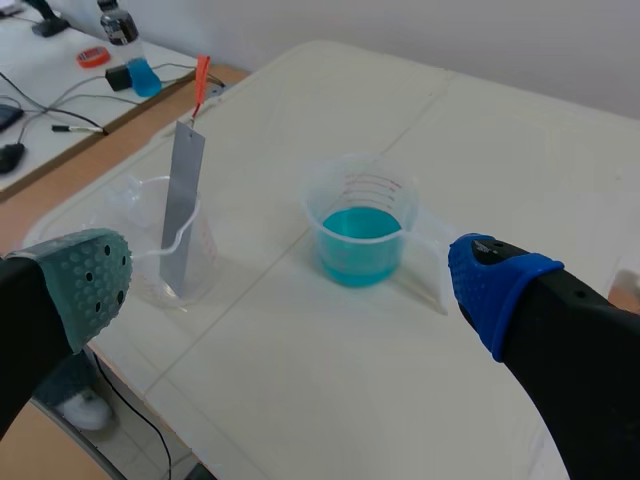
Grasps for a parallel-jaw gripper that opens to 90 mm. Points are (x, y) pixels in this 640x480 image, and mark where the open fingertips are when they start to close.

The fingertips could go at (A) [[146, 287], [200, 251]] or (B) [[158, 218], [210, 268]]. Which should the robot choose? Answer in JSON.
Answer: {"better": "B", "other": "finger_hits_object"}

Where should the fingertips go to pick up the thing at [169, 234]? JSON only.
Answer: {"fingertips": [[160, 227], [223, 248]]}

